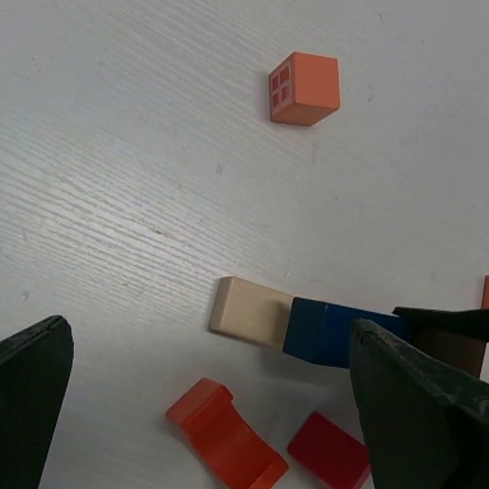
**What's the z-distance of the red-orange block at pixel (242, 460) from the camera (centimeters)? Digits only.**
26.1

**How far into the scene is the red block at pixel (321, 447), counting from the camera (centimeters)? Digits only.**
28.8

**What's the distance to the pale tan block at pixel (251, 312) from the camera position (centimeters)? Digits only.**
27.2

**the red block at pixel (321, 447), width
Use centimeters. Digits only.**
3.0

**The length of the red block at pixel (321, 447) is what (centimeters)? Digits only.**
4.4

